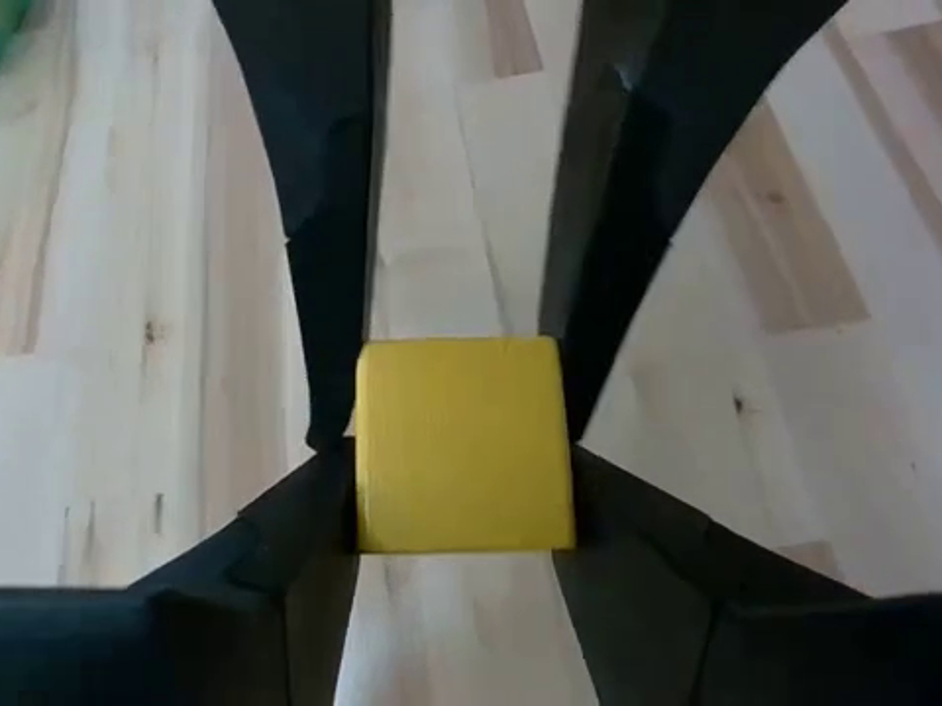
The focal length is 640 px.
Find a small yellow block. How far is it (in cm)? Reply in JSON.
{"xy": [462, 438], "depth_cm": 8.7}
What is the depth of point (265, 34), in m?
0.075
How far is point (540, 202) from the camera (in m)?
0.268
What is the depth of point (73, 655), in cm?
3.5
